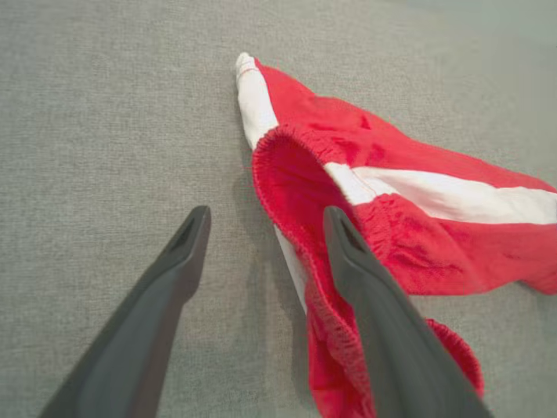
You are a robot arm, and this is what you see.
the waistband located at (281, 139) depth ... 5.3 in
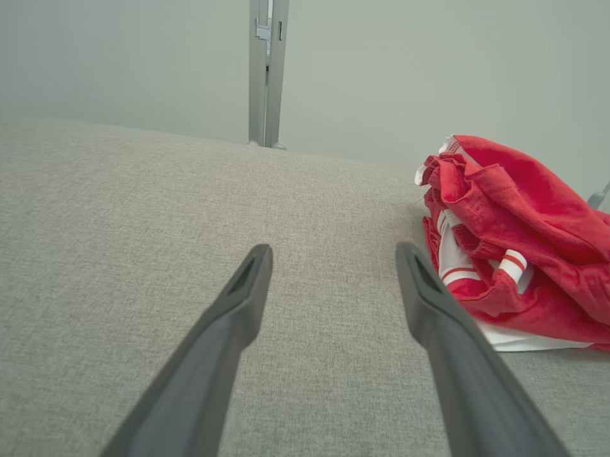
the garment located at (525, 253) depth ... 7.7 in
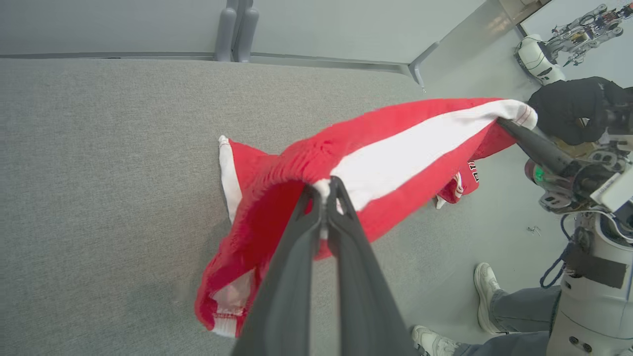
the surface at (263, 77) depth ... 15.4 in
